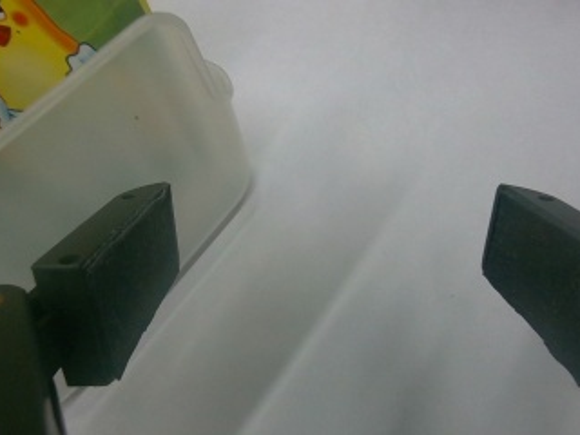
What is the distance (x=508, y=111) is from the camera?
0.571 feet

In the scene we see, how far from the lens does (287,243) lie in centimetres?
16.1

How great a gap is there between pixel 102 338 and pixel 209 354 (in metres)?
0.078

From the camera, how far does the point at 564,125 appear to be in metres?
0.164

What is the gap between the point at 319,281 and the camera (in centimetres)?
14.9

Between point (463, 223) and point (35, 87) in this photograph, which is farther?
point (463, 223)

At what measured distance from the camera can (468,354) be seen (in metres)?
0.124

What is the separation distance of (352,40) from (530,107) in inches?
4.07

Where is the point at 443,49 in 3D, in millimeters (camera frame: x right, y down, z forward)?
(82, -89, 205)

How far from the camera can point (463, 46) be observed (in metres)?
0.204

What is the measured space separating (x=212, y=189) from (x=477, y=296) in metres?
0.106

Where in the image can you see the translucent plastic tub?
(131, 116)

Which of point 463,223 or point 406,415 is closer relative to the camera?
point 406,415

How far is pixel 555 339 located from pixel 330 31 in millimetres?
211

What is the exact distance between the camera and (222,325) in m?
0.148

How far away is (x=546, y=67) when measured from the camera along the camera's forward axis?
183mm

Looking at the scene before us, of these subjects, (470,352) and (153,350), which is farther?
(153,350)

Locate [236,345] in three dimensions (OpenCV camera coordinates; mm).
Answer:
(-19, 46, 142)
